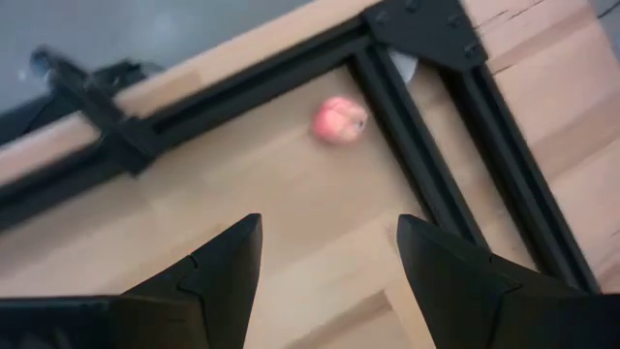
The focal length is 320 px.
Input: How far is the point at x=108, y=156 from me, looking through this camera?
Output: 6.6 in.
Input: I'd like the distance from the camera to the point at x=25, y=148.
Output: 6.9 in.
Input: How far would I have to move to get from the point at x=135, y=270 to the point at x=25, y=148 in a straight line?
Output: 3.6 in.
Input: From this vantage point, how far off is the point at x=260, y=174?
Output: 7.6 in.
